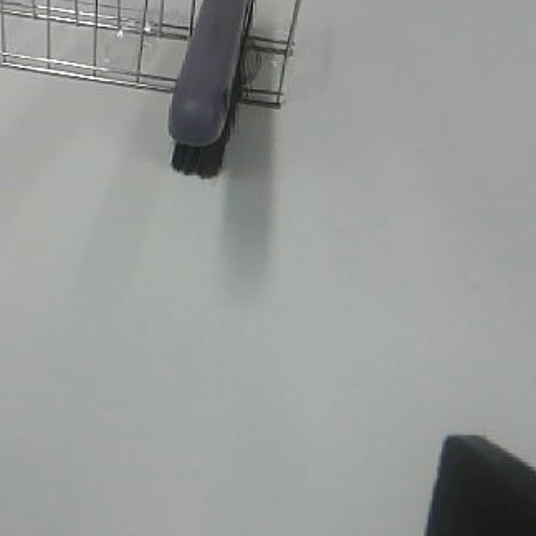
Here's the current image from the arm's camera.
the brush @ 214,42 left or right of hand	Right
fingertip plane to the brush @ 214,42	41.0 centimetres
